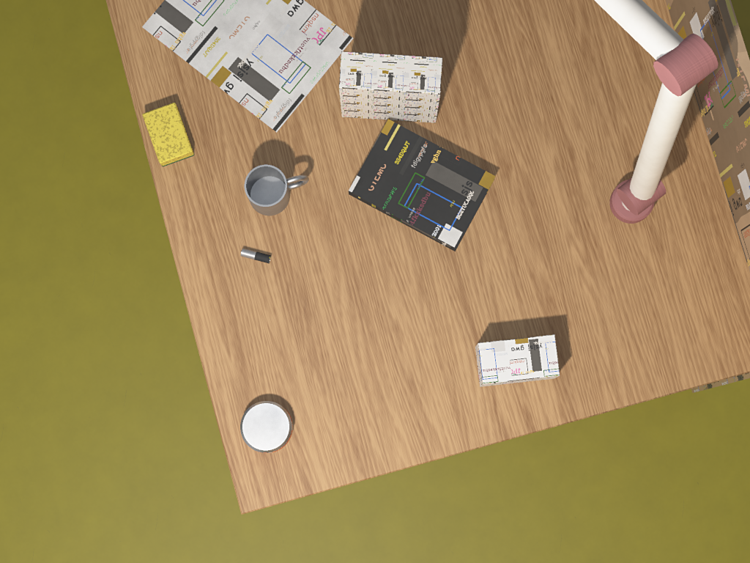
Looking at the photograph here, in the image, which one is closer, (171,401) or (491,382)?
(491,382)

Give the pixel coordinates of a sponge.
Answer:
(168, 134)

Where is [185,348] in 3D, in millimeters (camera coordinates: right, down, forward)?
(-406, 144, 3299)

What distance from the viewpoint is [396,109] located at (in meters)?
2.543

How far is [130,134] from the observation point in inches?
132.21

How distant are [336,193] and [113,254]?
2.888 ft

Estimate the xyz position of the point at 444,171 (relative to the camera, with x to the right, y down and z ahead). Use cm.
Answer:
(11.6, -18.5, 257.9)

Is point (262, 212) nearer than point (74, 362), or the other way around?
point (262, 212)

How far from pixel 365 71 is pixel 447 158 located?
243mm

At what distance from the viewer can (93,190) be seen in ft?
10.967

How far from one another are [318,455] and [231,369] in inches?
8.03

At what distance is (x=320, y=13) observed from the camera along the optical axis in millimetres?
2645

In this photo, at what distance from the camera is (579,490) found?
326.0 cm

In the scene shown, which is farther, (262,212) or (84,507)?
(84,507)

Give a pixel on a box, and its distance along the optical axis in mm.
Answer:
(517, 361), 2490 mm

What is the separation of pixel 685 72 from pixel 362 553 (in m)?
1.632

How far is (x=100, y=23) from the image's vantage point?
338.9 cm

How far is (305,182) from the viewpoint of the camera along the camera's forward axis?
8.421 feet

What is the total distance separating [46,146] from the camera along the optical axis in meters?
3.355
